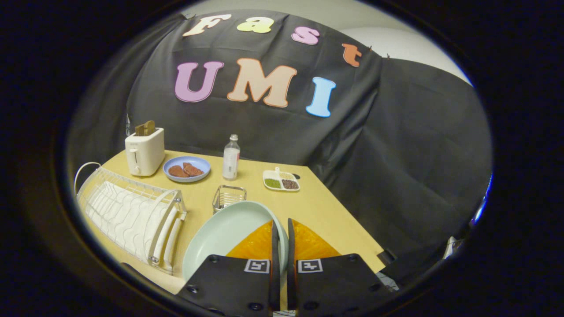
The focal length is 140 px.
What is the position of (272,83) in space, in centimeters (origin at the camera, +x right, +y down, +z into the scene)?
(-6.9, -55.1, 73.5)

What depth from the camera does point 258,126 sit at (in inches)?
32.89

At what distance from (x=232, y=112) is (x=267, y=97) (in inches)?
9.06

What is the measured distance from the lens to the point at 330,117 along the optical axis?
0.91m

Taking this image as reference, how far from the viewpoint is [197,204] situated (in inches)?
15.68

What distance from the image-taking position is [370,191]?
2.858 ft

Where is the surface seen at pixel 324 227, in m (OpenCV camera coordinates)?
(0.136, 0.251, 0.439)

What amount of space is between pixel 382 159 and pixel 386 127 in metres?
0.28

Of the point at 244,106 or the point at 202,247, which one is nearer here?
the point at 202,247

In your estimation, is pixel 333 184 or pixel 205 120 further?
pixel 333 184

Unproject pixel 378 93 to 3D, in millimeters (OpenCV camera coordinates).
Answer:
(783, -674, 875)

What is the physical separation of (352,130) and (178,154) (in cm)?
119.5

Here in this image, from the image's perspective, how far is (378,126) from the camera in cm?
88.5

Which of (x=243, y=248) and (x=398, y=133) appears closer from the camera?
(x=243, y=248)

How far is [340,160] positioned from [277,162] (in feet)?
1.58

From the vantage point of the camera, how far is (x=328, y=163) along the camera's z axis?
1033mm

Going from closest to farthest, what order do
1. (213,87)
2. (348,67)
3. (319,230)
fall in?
(319,230) < (213,87) < (348,67)

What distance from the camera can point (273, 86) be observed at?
743 millimetres

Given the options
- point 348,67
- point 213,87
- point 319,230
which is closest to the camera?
point 319,230

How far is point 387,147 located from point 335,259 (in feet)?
3.38

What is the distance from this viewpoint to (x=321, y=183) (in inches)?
28.91

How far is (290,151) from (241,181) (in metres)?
0.46

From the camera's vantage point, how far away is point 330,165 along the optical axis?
102.7cm
